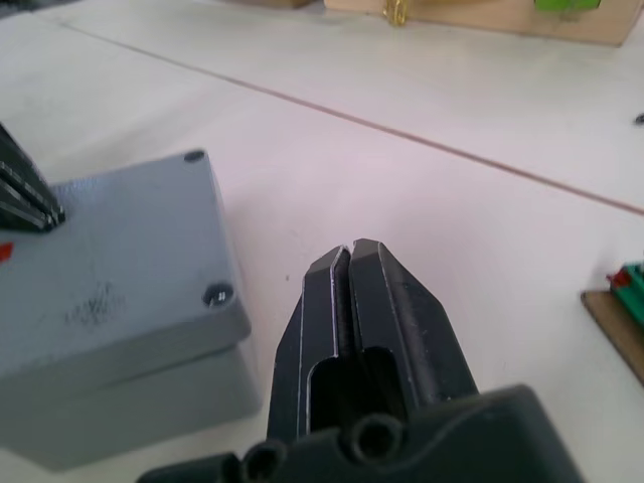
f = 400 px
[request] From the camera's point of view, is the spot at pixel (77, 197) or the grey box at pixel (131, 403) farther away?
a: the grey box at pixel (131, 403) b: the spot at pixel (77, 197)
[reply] b
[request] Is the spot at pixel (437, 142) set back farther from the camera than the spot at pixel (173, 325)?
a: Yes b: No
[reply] a
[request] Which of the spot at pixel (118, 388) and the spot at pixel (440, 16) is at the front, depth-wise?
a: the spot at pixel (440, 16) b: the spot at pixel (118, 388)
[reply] b
